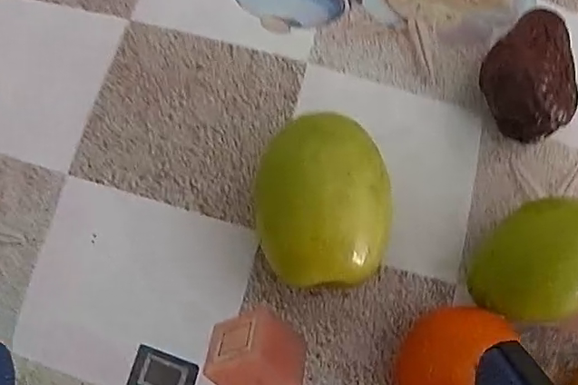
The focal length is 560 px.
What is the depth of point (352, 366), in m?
0.159
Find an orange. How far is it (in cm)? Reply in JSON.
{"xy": [445, 380], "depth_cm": 13.1}
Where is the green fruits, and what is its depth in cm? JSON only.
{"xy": [324, 200], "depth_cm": 13.7}
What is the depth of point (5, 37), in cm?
18.8
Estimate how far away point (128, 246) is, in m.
0.168
